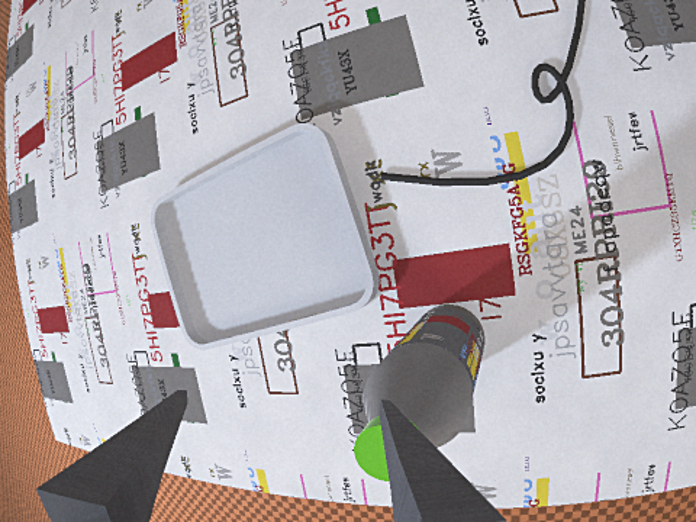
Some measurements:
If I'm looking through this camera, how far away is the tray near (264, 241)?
417 mm.

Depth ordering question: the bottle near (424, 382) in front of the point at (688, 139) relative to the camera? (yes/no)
Yes.

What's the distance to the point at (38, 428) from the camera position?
2005 mm.

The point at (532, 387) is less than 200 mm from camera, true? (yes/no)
No.

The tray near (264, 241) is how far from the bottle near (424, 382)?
247 mm.

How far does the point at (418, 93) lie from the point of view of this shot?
351 mm.

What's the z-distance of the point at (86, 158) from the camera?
514 mm.

